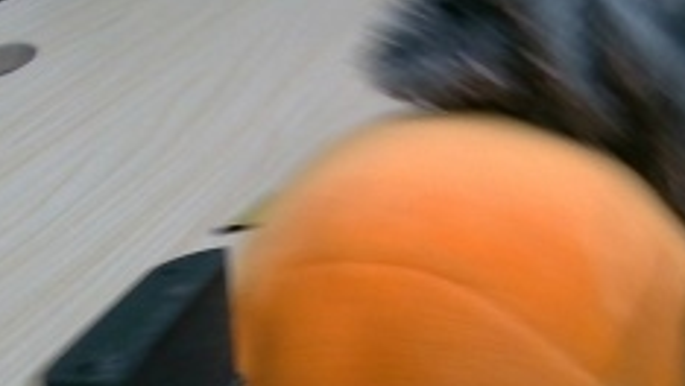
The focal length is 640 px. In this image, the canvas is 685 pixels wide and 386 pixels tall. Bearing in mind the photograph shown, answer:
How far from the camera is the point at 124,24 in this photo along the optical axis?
1.485 feet

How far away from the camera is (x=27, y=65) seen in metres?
0.422

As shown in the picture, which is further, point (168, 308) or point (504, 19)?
point (504, 19)

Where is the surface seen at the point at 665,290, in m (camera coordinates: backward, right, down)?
(-0.092, 0.050, 0.015)

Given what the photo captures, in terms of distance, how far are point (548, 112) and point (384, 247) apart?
0.057 metres

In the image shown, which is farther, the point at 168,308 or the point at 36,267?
the point at 36,267

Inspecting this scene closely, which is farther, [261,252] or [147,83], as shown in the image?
[147,83]

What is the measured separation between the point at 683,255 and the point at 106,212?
0.830 feet

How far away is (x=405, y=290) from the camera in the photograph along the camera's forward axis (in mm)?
92

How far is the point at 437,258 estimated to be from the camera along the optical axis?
92mm

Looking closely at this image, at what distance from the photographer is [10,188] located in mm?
318

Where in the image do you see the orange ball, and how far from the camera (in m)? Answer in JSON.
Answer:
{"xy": [466, 361], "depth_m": 0.087}

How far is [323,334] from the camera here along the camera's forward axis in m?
0.095

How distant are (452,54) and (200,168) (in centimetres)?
19.9

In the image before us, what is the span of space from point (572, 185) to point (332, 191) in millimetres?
44

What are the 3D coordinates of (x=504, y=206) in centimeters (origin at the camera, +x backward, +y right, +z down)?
(-9.5, 2.5, 0.2)

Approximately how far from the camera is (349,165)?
11.2cm

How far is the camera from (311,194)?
0.108 metres
